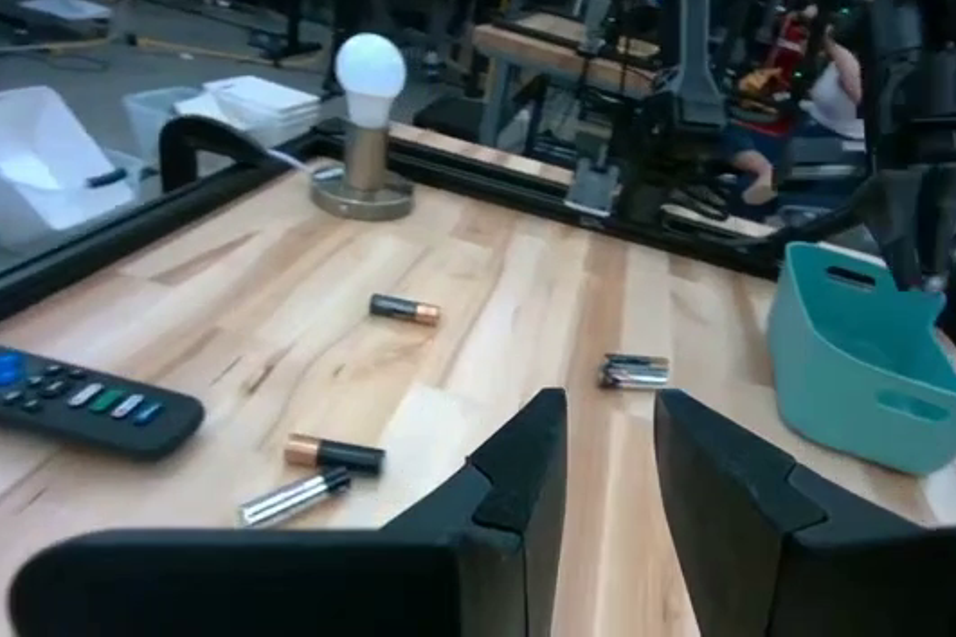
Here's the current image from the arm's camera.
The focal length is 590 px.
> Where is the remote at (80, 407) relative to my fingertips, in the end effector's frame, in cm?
left: 24.0 cm; down: 8.0 cm; forward: 15.1 cm
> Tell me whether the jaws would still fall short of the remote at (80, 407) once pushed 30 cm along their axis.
no
